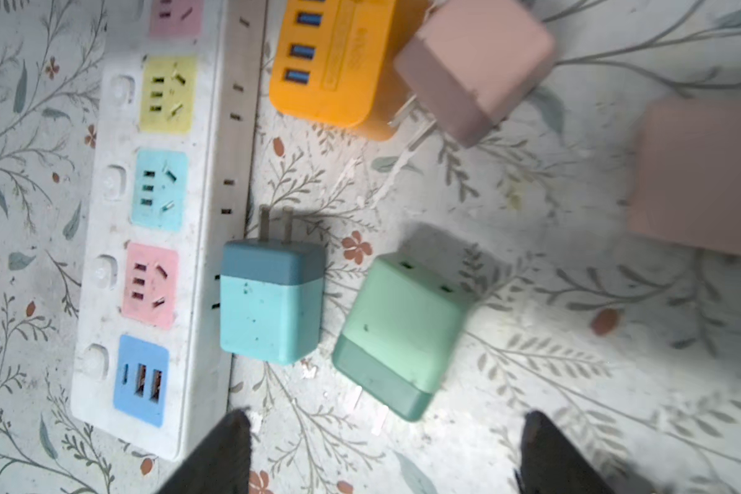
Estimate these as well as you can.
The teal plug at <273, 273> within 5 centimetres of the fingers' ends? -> no
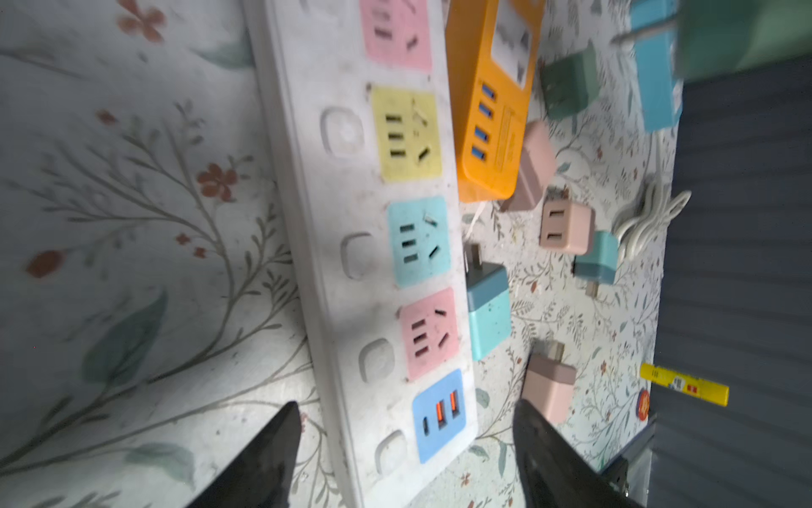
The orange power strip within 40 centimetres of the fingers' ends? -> yes
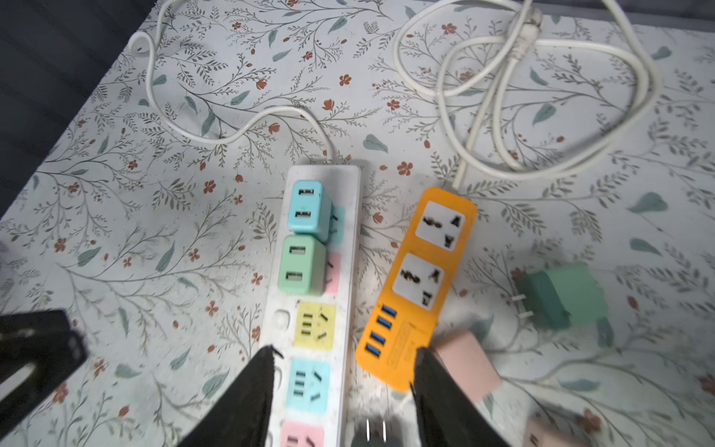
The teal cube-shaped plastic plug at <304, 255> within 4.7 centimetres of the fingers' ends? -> no
